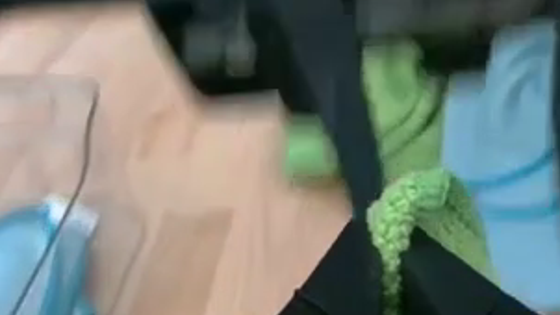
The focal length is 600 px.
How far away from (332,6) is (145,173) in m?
0.315

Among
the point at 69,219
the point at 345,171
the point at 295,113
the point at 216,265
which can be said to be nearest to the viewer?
the point at 345,171

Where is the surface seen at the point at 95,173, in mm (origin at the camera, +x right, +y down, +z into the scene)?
(-137, 12, 462)

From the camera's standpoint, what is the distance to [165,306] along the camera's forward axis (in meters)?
0.365

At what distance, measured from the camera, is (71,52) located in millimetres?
593

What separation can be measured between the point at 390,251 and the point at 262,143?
36.1cm

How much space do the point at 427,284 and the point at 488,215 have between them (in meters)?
0.298

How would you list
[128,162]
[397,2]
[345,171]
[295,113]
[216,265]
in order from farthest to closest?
[128,162], [216,265], [295,113], [397,2], [345,171]

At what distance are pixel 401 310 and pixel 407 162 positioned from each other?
0.317 metres

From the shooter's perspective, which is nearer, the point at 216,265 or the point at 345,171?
the point at 345,171

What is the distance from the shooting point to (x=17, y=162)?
1.607ft

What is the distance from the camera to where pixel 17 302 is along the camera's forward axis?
35.2cm

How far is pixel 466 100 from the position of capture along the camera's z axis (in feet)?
1.335

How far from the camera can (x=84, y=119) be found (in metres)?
0.513

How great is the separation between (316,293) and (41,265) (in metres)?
0.326

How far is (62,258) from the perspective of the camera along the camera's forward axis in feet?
1.229

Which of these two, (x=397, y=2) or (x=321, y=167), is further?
(x=321, y=167)

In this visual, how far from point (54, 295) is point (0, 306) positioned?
2.8 cm

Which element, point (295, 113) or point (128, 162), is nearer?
point (295, 113)

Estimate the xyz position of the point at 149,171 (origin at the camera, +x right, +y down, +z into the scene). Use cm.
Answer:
(-9.5, 1.0, 45.2)

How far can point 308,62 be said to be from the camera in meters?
0.161

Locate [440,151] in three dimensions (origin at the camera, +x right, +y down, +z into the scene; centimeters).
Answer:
(10.8, -0.4, 39.5)

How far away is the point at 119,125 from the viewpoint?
0.497 m
